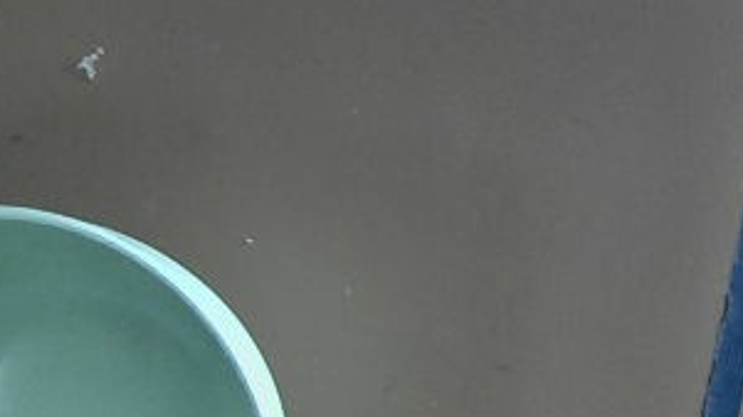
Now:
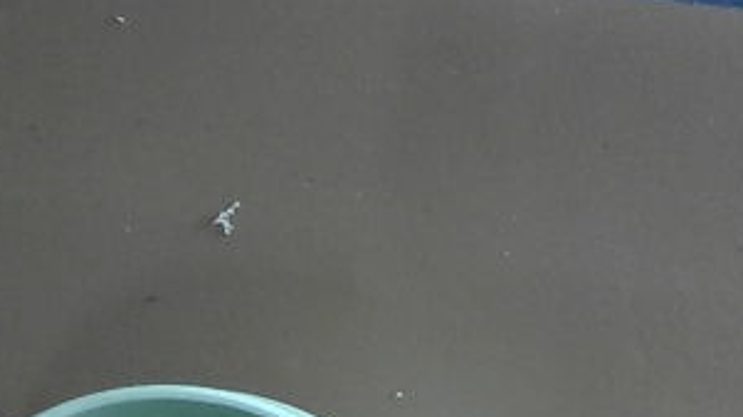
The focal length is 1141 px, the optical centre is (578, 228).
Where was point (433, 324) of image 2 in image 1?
[282, 176]
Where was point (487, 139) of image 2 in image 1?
[339, 1]
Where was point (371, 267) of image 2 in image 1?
[225, 119]
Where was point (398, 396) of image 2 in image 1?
[247, 242]
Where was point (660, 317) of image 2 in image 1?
[495, 180]
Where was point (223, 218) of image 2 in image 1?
[86, 63]
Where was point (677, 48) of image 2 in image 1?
out of view
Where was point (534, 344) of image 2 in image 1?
[376, 200]
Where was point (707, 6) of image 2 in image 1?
out of view
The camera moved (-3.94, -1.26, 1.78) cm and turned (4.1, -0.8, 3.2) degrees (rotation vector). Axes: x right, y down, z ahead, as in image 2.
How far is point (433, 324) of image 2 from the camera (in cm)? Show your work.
In image 1: (282, 176)
Lens distortion: small
Corrected for the turn = (282, 176) rotated by (-4.1, 0.8, -3.2) degrees = (299, 274)
Parallax in x = 299 − 433 = -134 px
Pixels from centre = 299 − 578 = -279 px
Depth = (focal length × move right − pixels from centre × move ahead) ÷ parallax = (1141 × (-3.94) − (-279) × 1.78) ÷ (-134) = (-4495.54 − (-496.62)) ÷ (-134) = -3998.92 ÷ (-134) = 29.8 cm
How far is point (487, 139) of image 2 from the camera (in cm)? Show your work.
In image 1: (339, 1)
Lens distortion: small
Corrected for the turn = (339, 1) rotated by (-4.1, 0.8, -3.2) degrees = (348, 98)
Parallax in x = 348 − 487 = -139 px
Pixels from centre = 348 − 578 = -230 px
Depth = (focal length × move right − pixels from centre × move ahead) ÷ parallax = (1141 × (-3.94) − (-230) × 1.78) ÷ (-139) = (-4495.54 − (-409.4)) ÷ (-139) = -4086.14 ÷ (-139) = 29.4 cm
